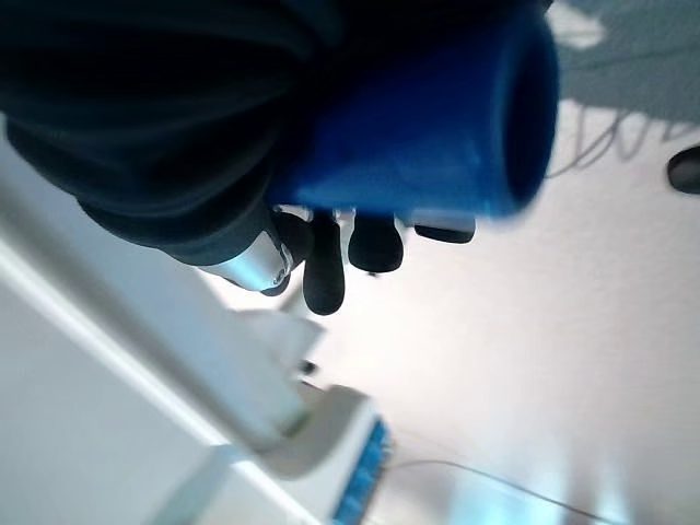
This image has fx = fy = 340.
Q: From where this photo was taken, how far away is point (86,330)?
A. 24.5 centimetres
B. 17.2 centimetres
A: B
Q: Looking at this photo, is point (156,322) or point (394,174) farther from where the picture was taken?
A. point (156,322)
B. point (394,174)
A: A
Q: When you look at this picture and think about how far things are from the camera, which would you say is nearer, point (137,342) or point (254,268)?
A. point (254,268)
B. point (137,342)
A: A
